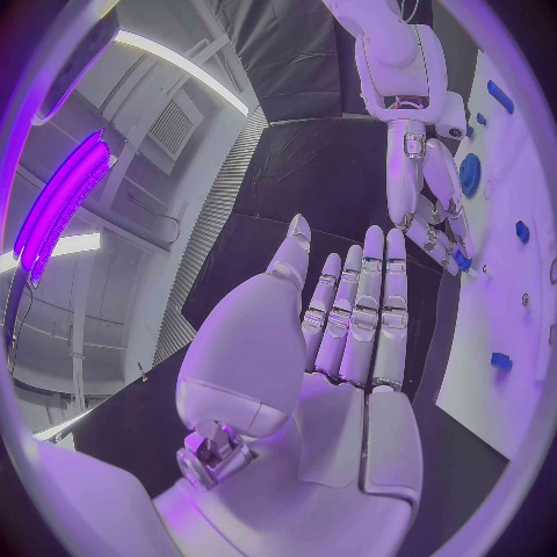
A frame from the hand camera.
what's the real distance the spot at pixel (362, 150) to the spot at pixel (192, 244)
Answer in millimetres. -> 1456
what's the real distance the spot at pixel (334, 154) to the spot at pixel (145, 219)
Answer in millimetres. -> 2136
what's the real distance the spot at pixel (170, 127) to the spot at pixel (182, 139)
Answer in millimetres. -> 215
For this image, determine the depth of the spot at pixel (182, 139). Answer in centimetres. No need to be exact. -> 140
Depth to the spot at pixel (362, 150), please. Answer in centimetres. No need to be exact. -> 76
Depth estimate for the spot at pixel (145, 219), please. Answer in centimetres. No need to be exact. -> 149
